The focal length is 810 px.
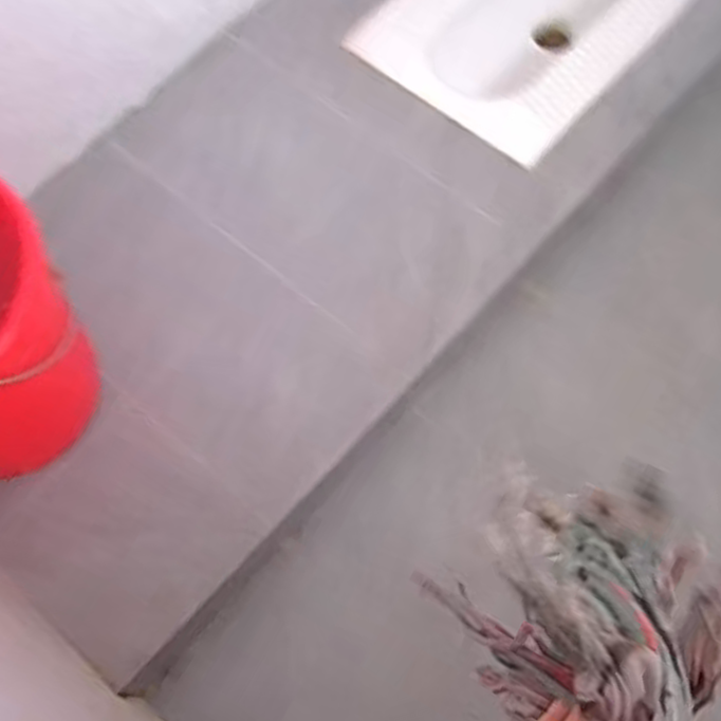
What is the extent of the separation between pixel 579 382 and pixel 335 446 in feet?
1.42

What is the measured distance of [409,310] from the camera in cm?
127.4

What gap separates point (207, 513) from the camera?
1.16 m

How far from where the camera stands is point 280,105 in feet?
4.75

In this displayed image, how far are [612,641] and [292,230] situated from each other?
0.98 m

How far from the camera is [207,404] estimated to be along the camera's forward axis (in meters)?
1.22

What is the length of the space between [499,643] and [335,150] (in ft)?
3.44

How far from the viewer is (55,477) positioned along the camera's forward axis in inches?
46.16

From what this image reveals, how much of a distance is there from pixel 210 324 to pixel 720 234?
0.95 m

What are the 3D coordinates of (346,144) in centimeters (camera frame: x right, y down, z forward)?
(-2.5, -37.6, 145.2)

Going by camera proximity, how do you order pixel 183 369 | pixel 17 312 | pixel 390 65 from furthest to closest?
1. pixel 390 65
2. pixel 183 369
3. pixel 17 312

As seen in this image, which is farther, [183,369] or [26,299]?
[183,369]

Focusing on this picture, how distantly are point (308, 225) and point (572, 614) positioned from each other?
0.97 m

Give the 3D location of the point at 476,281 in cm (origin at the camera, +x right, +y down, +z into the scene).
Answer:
(18.7, -12.4, 131.1)

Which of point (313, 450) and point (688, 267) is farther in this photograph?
point (688, 267)

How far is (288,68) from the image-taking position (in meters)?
1.50

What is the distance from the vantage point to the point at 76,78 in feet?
4.58

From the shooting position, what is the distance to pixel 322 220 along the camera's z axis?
1.35 metres

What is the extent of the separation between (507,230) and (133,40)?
716 mm

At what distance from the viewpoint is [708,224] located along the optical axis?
1.50 metres

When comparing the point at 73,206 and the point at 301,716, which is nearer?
the point at 301,716

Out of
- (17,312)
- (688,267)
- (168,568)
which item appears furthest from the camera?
(688,267)

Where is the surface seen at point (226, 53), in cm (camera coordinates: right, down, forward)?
(-23.6, -53.9, 147.5)
